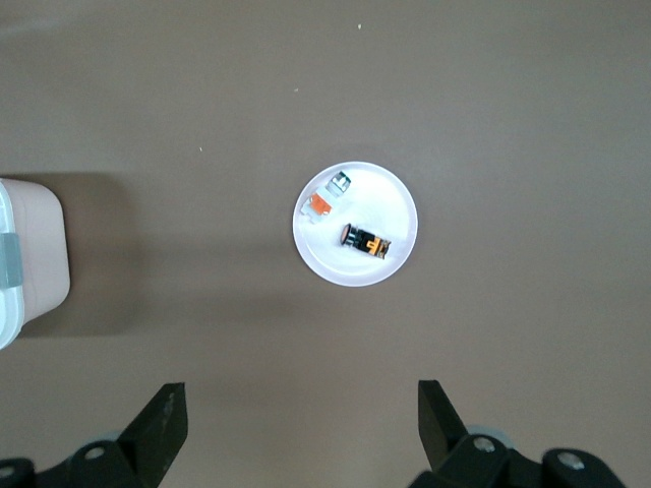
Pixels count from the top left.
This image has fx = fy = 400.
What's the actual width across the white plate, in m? 0.189 m
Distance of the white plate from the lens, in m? 0.596 m
